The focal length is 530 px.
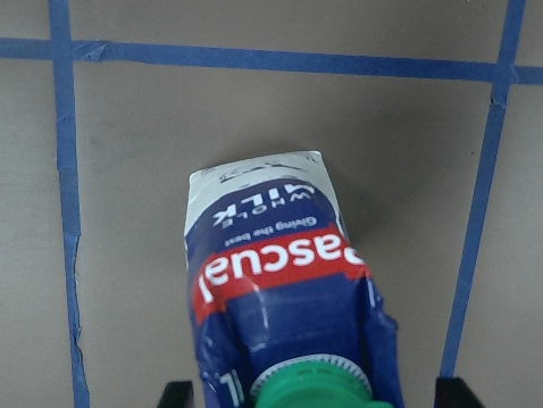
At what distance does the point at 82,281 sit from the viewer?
311mm

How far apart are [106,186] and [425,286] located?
0.201 meters

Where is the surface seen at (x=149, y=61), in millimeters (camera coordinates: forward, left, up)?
(276, 63, 74)

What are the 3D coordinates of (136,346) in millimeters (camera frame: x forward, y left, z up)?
(327, 83, -88)

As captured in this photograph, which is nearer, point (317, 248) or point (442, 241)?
point (317, 248)

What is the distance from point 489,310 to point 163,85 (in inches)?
9.57

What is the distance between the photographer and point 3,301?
1.021 feet

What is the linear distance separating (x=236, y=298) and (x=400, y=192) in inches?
7.67

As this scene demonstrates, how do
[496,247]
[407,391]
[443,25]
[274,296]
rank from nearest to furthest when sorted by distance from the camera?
[274,296], [443,25], [496,247], [407,391]

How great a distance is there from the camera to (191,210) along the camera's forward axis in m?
0.222

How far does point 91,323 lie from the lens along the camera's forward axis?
1.050 ft

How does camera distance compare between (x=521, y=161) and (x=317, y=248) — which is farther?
(x=521, y=161)

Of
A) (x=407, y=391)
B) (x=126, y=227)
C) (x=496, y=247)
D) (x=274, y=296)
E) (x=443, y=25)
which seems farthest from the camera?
(x=407, y=391)

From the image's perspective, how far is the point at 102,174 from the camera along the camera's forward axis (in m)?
0.292

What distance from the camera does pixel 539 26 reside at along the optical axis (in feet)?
0.934

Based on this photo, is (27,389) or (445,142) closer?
(445,142)

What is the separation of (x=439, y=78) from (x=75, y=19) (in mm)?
193

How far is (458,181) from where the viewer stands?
30.8cm

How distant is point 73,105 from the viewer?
0.280 metres

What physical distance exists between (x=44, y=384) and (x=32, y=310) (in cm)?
5.2

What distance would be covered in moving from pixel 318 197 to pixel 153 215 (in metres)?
0.156

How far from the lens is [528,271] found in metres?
0.331

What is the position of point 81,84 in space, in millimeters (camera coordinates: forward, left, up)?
(277, 99, 62)
